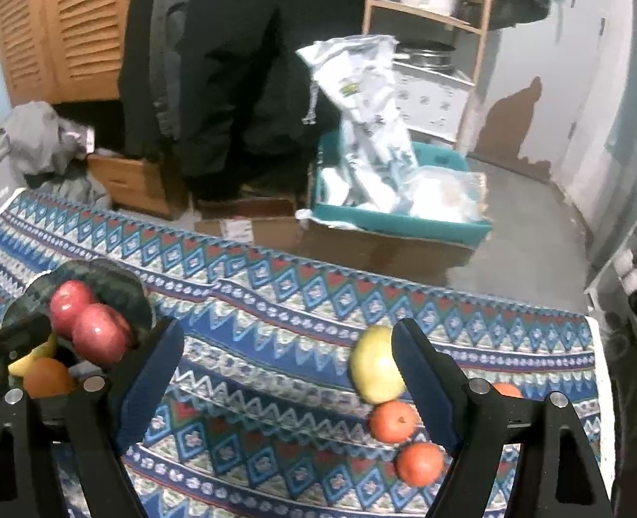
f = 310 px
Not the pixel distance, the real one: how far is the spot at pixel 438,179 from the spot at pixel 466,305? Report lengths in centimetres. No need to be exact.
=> 28 centimeters
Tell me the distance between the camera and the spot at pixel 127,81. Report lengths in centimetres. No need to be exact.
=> 51 centimeters
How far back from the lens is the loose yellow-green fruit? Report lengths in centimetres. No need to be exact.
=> 28 centimeters
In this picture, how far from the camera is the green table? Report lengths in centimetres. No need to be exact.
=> green table not visible
